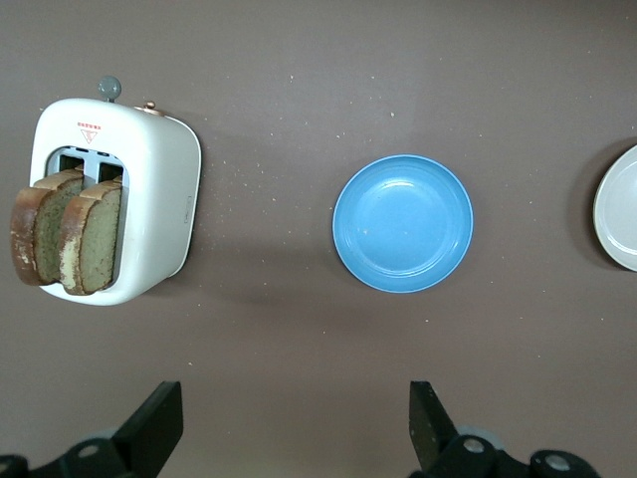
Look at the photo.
the blue plate broader than 81 millimetres Answer: yes
Quick one: the blue plate or the bread slice at (38, 208), which is farther out from the camera? Answer: The blue plate, it's more distant.
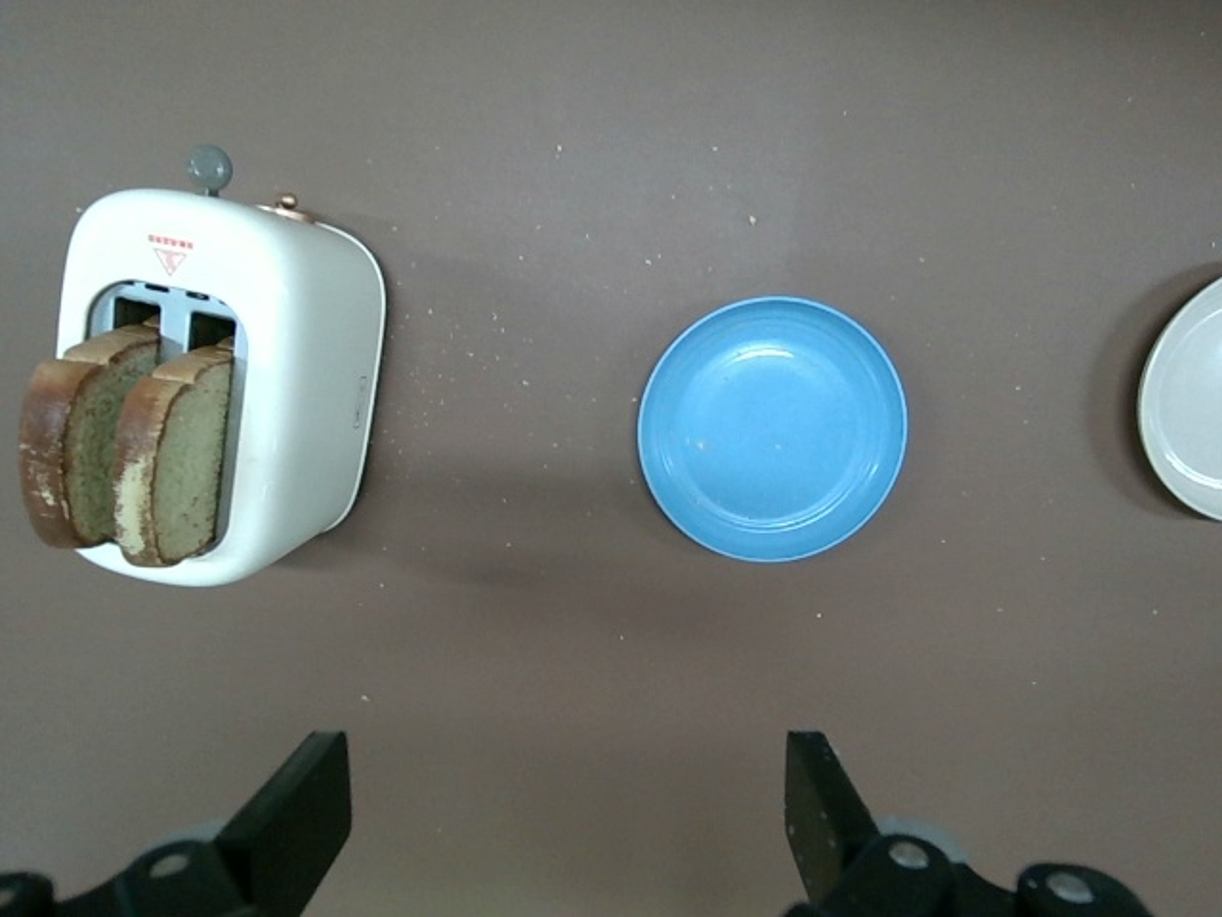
Quick one: the bread slice at (79, 390) or the blue plate, which is farther out from the camera? Answer: The blue plate, it's more distant.
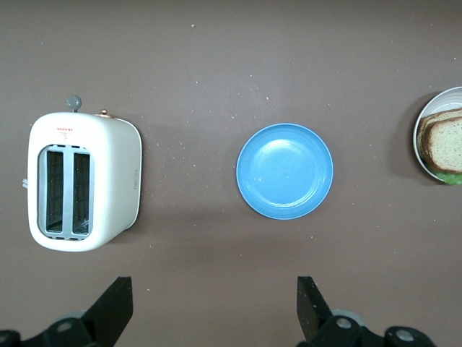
Quick one: the bread slice at (442, 140) or the white toaster, which is farther out from the camera? Answer: The bread slice, it's more distant.
